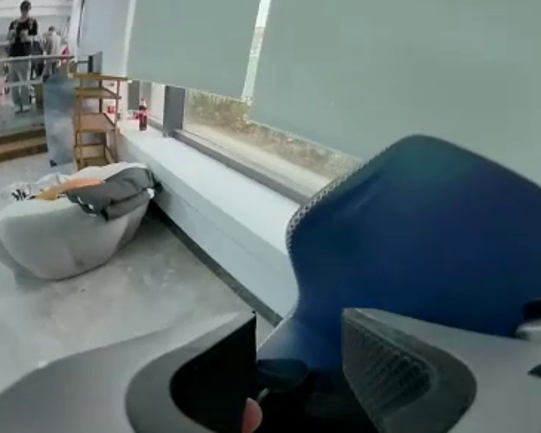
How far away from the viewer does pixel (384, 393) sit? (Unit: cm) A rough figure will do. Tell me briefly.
Pixel (384, 393) appears at a camera distance of 6 centimetres.
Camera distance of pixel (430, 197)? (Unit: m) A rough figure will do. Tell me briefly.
From the viewpoint of this photo, pixel (430, 197) is 0.27 metres away.
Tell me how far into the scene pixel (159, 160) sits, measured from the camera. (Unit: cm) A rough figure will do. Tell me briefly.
Looking through the camera, pixel (159, 160) is about 111 centimetres away.
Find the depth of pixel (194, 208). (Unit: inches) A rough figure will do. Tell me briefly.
Relative to the camera, pixel (194, 208) sits at a depth of 38 inches.
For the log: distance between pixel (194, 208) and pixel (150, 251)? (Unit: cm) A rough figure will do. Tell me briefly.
Pixel (194, 208) and pixel (150, 251) are 37 centimetres apart.
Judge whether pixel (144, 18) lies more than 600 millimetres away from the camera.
yes
